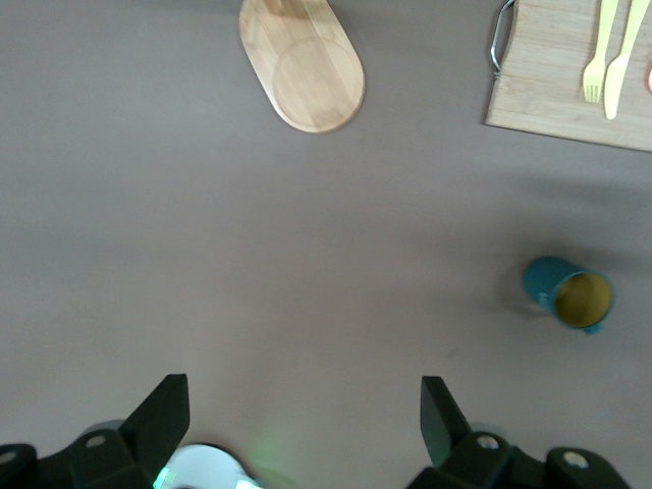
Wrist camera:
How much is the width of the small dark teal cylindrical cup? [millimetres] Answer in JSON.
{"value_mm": 82}
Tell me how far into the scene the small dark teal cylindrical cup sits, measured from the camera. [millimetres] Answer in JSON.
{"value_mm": 573}
